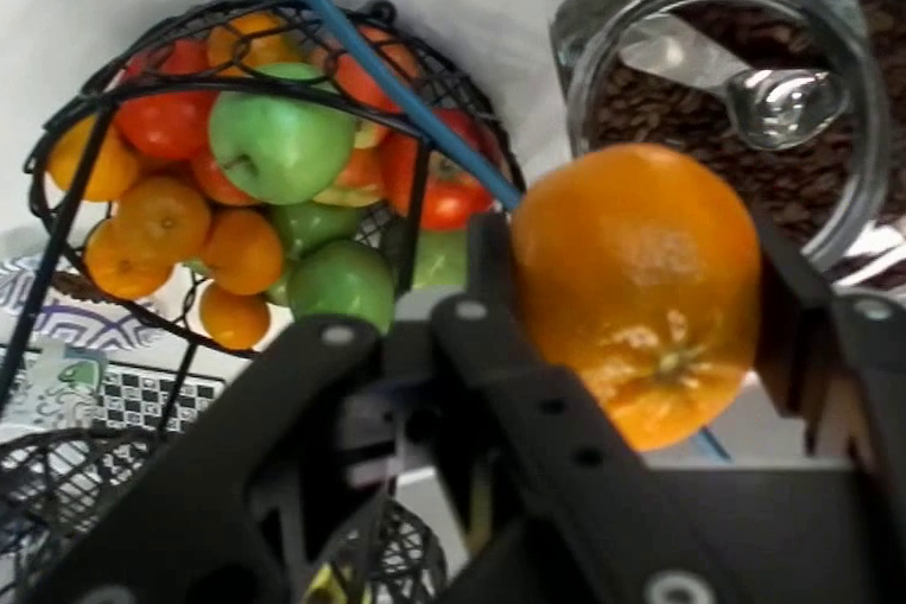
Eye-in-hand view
Query: Should the camera swing right or left to carry the apple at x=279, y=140 away from the centre of the view?
Result: Right
Query: If the round clementine at x=638, y=265 started tipping sideways toward the apple, which side of the round clementine at x=638, y=265, left or right as the camera sees it, would need a brace?
Result: Left
Query: Stretching a string straight from the camera to each, which of the apple or the round clementine at x=638, y=265 needs more string?
Result: The apple
Query: Suppose a cable pulls the round clementine at x=638, y=265 and the apple toward the lens at the same speed. Does the round clementine at x=638, y=265 arrive first?
Result: Yes
Query: Suppose a haze effect is added that grows stronger toward the bottom of the picture; which of the round clementine at x=638, y=265 or the apple looks hazier?
Result: The round clementine
Query: With image rows numbered from the top starting at zero, is the row number of the round clementine at x=638, y=265 smaller than that of the apple?
Result: No
